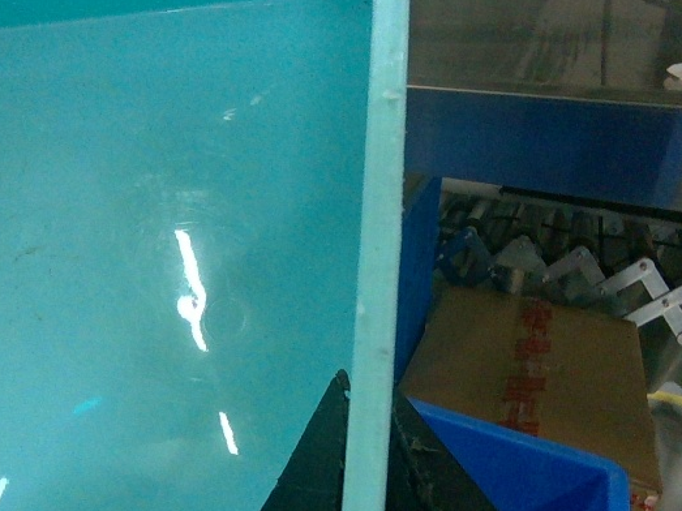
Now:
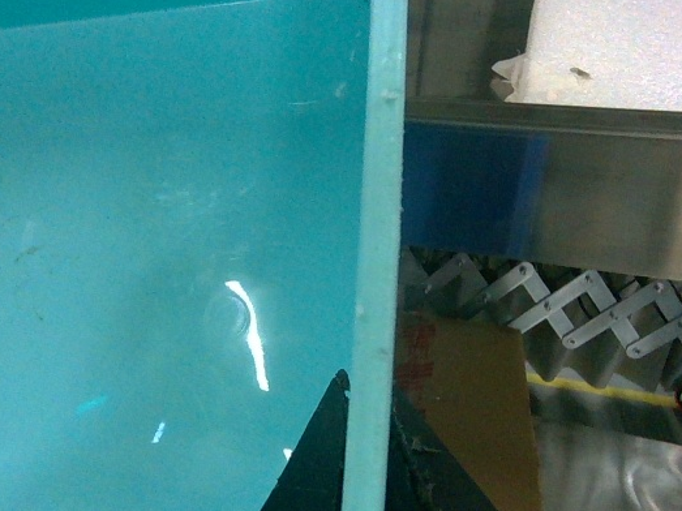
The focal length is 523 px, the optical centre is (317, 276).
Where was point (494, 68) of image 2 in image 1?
[669, 70]
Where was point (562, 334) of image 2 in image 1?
[678, 331]
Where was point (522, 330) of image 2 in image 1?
[637, 323]
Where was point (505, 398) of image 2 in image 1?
[621, 377]
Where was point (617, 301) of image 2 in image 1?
out of view
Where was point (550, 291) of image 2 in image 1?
[669, 288]
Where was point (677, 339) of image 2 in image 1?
out of view
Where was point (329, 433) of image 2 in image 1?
on the gripper
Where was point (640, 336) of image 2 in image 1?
out of view
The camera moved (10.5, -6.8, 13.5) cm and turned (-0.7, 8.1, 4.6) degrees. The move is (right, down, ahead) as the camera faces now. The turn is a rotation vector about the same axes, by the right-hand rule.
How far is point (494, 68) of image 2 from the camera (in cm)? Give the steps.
Same point in image 1: (669, 70)
Lens distortion: small
Without the rotation = (669, 70) rotated by (0.7, -8.1, -4.6) degrees = (556, 56)
Parallax in x = 556 - 494 = 62 px
Pixels from centre = 556 - 317 = 239 px
Depth = (focal length * move right - pixels from centre * move ahead) / parallax = (523 * 10.5 - 239 * 13.5) / 62 = (5491.5 - 3226.5) / 62 = 2265 / 62 = 36.5 cm
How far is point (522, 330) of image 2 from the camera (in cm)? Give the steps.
Same point in image 1: (637, 323)
Lens distortion: small
Without the rotation = (637, 323) rotated by (0.7, -8.1, -4.6) degrees = (545, 292)
Parallax in y = 292 - 330 = -38 px
Pixels from centre = 292 - 276 = 16 px
Depth = (focal length * move down - pixels from centre * move ahead) / parallax = (523 * (-6.8) - 16 * 13.5) / (-38) = (-3556.4 - 216) / (-38) = -3772.4 / (-38) = 99.3 cm
